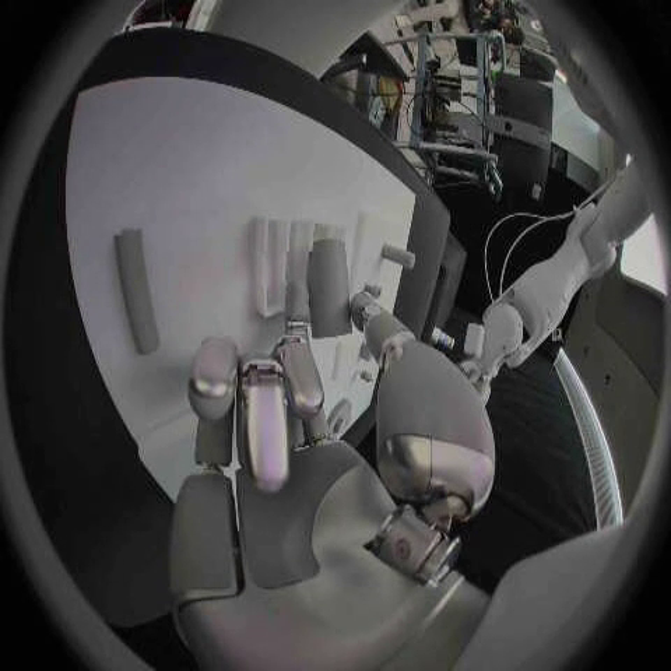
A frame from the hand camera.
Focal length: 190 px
Q: I'm trying to figure out if point (281, 329) or point (401, 211) is closer to the camera. Which?
A: point (281, 329)
Q: What's the straight distance from point (179, 463) over to point (235, 336)?
A: 10.3cm
Q: What distance is point (338, 188) from the camera at?
A: 14.5cm
Q: Pick the farther one: point (366, 144) or point (235, 336).
A: point (366, 144)
Q: From the camera's point of view, is point (188, 266) more than 20cm away? Answer yes or no.
A: no
Q: Has point (179, 463) got more than 20cm of space between it and the camera? Answer yes or no.
A: no
